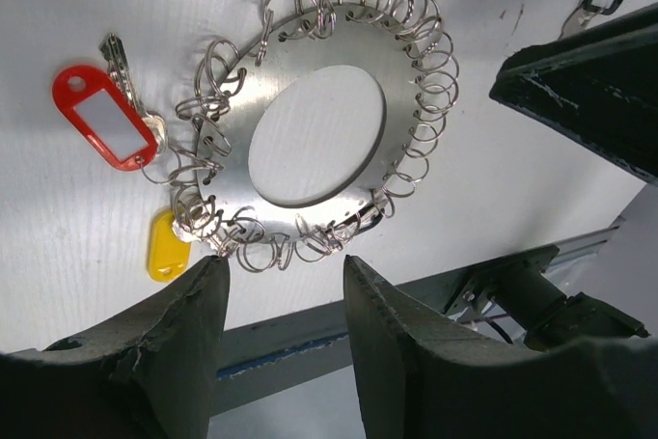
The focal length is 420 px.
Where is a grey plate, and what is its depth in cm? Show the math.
Pixel: (360, 45)
Edges: (263, 222), (362, 23)
Size in the image = √((362 − 263)² + (222 − 23)²) = 222 px
Real size ≈ 10.7 cm
Distance from the camera = focal length × real size / size in the image = 420 × 10.7 / 222 = 20.2 cm
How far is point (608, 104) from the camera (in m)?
0.15
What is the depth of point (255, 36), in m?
0.16
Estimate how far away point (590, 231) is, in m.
0.50
